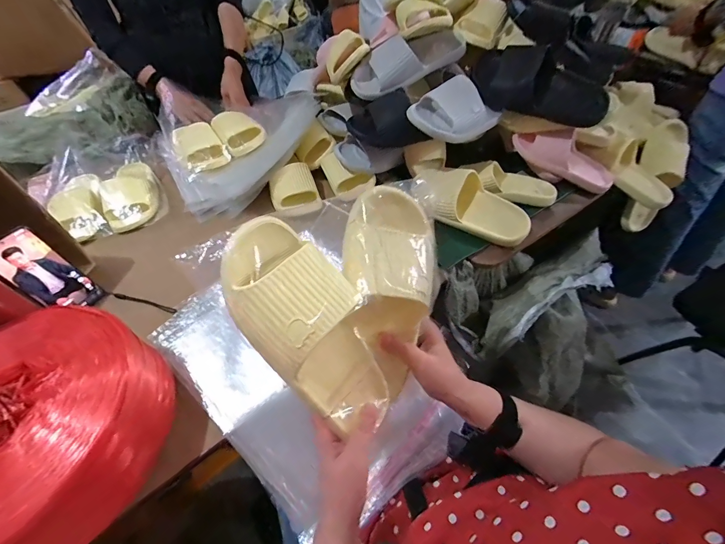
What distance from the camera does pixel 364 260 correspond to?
1.047 ft

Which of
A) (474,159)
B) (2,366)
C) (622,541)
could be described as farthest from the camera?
(474,159)

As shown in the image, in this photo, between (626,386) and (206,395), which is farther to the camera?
(626,386)

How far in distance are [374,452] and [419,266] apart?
0.31 m

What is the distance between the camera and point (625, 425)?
1169mm

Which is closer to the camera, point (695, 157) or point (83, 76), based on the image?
point (695, 157)

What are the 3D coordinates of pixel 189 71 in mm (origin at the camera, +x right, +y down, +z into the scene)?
(-547, -633, 1017)

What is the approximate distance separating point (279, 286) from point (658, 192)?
3.189 feet

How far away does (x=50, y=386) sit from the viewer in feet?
1.24

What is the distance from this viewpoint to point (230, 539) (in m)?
0.53

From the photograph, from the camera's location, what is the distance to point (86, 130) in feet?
3.20

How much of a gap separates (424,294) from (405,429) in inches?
10.58

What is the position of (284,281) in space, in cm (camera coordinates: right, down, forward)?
(-7.1, 0.8, 29.2)

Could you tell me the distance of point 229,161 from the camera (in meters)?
0.77

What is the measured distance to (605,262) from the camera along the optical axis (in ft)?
2.79

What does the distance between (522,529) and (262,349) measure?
10.58 inches

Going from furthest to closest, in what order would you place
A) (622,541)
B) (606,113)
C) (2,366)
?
(606,113) > (2,366) > (622,541)

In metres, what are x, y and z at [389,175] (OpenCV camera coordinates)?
(0.068, -0.243, 0.810)

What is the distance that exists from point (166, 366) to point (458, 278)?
20.54 inches

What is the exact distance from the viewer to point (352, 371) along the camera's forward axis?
0.35 metres

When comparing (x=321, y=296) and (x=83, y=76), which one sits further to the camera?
(x=83, y=76)

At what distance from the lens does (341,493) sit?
1.079 ft

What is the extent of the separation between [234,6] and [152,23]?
24.6 centimetres
